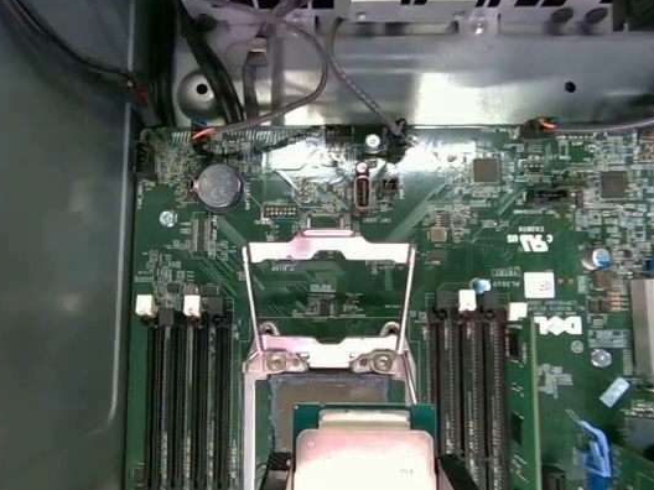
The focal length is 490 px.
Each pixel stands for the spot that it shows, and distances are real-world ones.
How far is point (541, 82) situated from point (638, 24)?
0.204 feet

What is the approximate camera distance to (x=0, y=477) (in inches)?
5.49

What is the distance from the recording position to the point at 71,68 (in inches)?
6.54

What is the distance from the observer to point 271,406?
0.213 m

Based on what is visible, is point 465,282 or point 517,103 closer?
point 465,282

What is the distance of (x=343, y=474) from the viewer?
0.139 metres

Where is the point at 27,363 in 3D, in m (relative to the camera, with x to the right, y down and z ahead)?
(-0.095, 0.037, 0.153)

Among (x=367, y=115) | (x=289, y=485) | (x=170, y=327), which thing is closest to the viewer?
(x=289, y=485)

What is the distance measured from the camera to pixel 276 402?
21.3 centimetres

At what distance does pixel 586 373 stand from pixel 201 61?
9.29 inches

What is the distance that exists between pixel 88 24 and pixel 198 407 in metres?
0.164

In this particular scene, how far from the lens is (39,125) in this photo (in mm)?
159

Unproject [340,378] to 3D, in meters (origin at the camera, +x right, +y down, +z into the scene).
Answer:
(0.006, 0.058, 0.213)

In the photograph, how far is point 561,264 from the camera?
0.221m

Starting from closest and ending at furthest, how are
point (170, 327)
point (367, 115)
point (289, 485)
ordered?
1. point (289, 485)
2. point (170, 327)
3. point (367, 115)

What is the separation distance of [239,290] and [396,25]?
15.6 cm

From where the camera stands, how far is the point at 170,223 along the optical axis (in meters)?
0.226

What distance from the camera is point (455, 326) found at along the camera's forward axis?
0.214m

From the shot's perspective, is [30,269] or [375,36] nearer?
[30,269]

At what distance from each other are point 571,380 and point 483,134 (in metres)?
0.119

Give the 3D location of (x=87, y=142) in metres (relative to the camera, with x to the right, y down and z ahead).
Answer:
(-0.094, -0.040, 0.192)

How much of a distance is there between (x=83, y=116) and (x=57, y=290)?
68 mm
